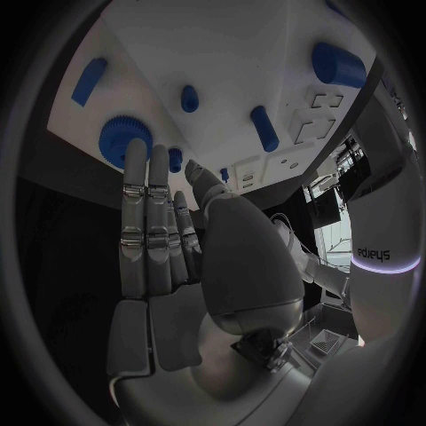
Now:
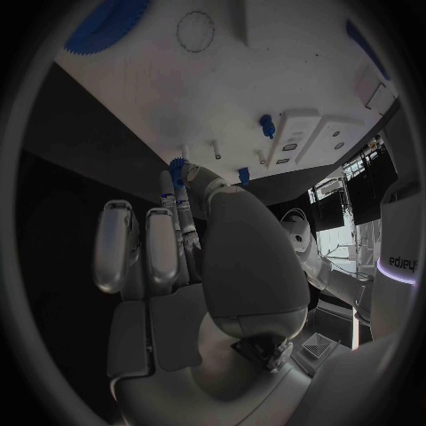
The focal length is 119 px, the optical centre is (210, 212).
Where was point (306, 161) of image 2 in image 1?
[270, 180]
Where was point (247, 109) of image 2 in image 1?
[209, 169]
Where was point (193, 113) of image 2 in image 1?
[180, 177]
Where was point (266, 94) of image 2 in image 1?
[218, 161]
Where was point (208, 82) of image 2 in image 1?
[184, 166]
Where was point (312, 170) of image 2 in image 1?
[285, 182]
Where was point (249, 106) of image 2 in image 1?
[210, 168]
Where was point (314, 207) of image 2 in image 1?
[310, 205]
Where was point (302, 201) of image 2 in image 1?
[298, 201]
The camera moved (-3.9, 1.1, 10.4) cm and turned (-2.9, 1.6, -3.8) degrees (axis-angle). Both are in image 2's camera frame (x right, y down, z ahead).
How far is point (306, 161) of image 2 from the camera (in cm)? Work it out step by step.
Match in image 1: (270, 180)
Lens distortion: too large to triangulate
Estimated depth: about 18.8 cm
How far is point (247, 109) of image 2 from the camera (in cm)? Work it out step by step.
Match in image 1: (209, 169)
Lens distortion: too large to triangulate
Estimated depth: about 9.8 cm
